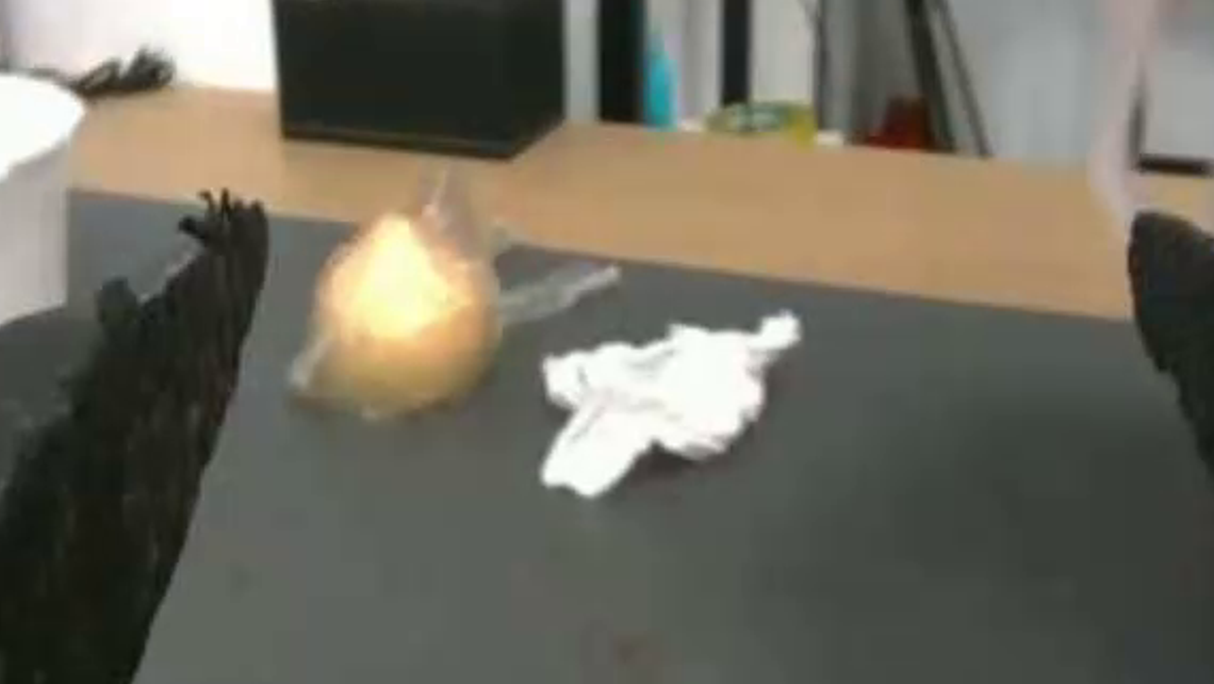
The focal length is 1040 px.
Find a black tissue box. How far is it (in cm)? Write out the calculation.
Position in the image: (424, 64)
Edges: (278, 65), (566, 62)
Span in pixels = √((566 - 278)² + (65 - 62)²) = 288 px
True span ≈ 23.5 cm
Distance from the camera = focal length × true span / span in pixels = 1040 × 23.5 / 288 = 84.9 cm
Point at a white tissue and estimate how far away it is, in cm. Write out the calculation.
Position in the image: (680, 395)
Edges: (655, 342), (684, 456)
Span in pixels = √((684 - 655)² + (456 - 342)²) = 118 px
True span ≈ 4.7 cm
Distance from the camera = focal length × true span / span in pixels = 1040 × 4.7 / 118 = 41.4 cm
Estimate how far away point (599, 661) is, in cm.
32.1
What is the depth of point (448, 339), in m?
0.447
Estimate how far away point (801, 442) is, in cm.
42.6
